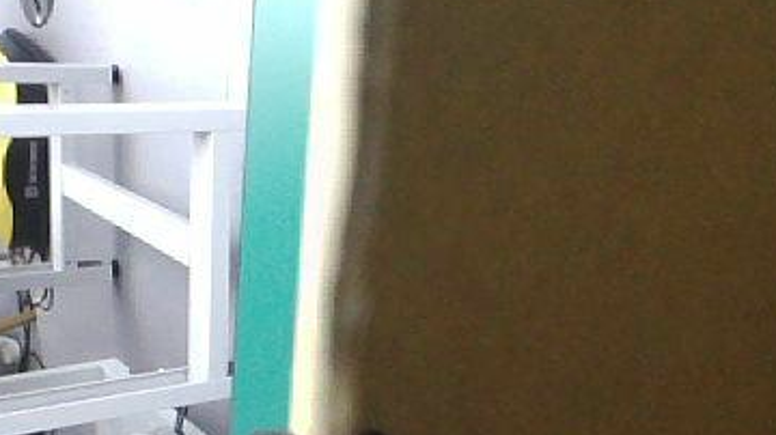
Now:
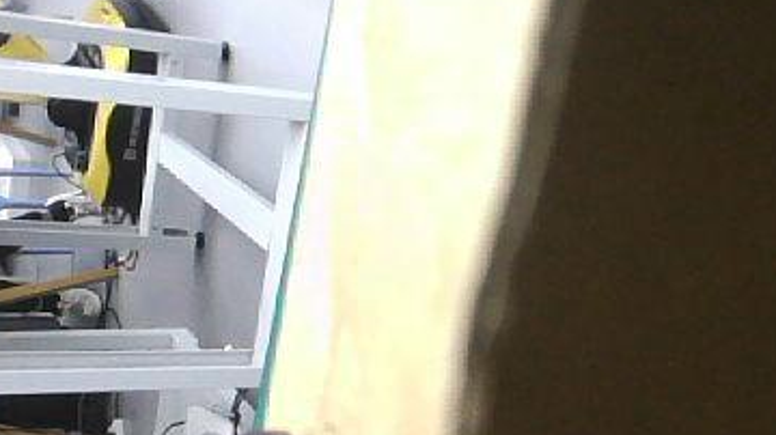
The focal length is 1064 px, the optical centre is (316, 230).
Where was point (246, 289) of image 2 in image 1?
[171, 309]
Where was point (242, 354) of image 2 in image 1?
[177, 373]
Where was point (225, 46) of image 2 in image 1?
[114, 69]
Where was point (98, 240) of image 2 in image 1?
[9, 282]
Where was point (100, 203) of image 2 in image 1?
[6, 246]
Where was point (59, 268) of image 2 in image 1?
out of view
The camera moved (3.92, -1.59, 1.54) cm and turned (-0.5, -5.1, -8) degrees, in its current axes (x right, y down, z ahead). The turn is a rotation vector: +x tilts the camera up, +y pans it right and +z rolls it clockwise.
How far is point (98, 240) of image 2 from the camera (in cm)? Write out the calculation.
In image 1: (9, 282)
Lens distortion: small
With the camera's turn undone = (9, 282) rotated by (0.5, 5.1, 8) degrees = (106, 236)
Disparity in x = 106 - 98 = 8 px, too small to triangulate
Depth ≈ 468.0 cm
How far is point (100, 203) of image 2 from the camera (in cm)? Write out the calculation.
In image 1: (6, 246)
Lens distortion: small
With the camera's turn undone = (6, 246) rotated by (0.5, 5.1, 8) degrees = (108, 201)
Disparity in x = 108 - 100 = 8 px, too small to triangulate
Depth ≈ 495.5 cm
